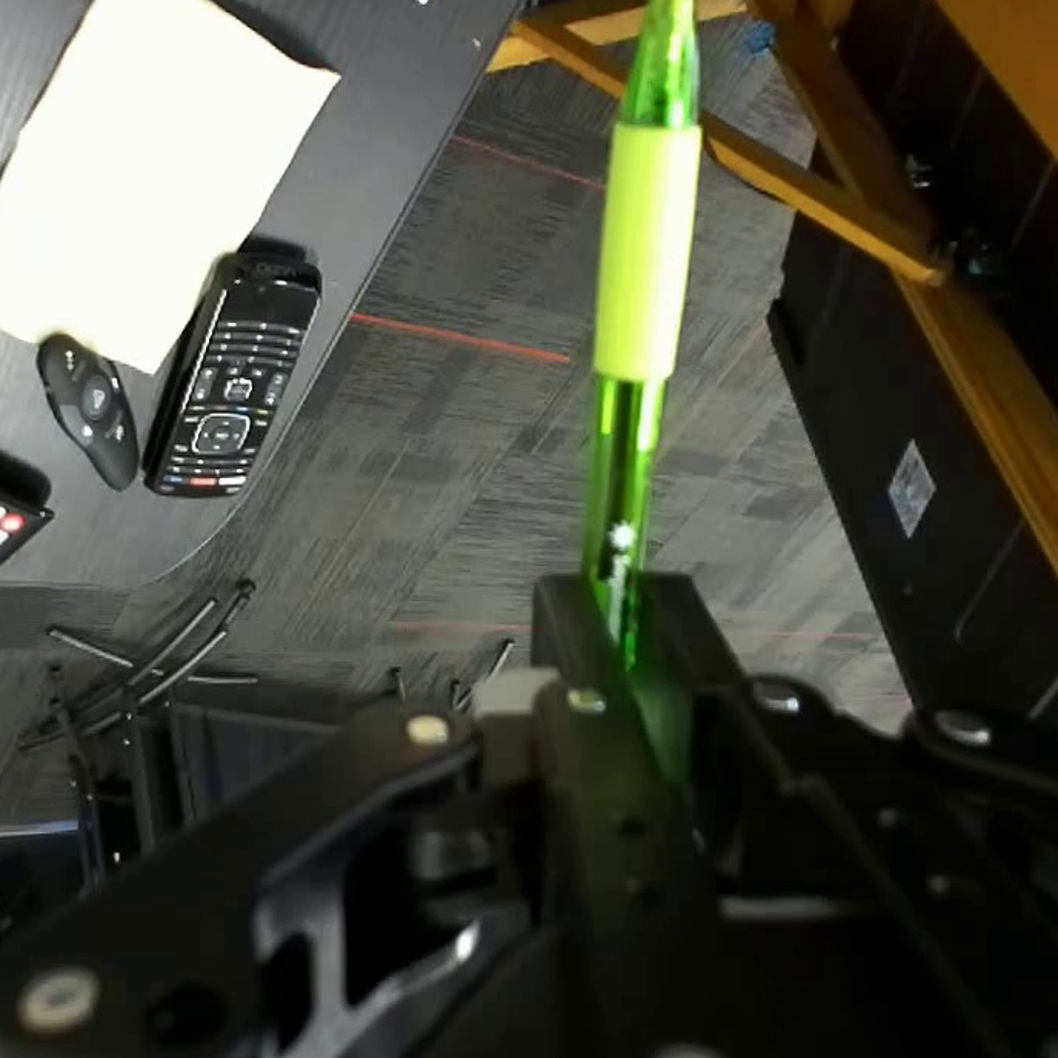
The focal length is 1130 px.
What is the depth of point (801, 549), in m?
3.086
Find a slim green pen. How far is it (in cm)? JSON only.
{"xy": [652, 149], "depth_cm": 14.2}
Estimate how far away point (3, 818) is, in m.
2.874
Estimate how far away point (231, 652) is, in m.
2.548
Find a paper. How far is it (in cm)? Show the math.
Pixel: (174, 114)
Edges: (26, 124), (239, 245)
Span in the image = √((239 − 26)² + (245 − 124)²) = 245 px
Real span ≈ 10.6 cm
Depth = focal length × real span / span in the image = 1130 × 10.6 / 245 = 48.9 cm
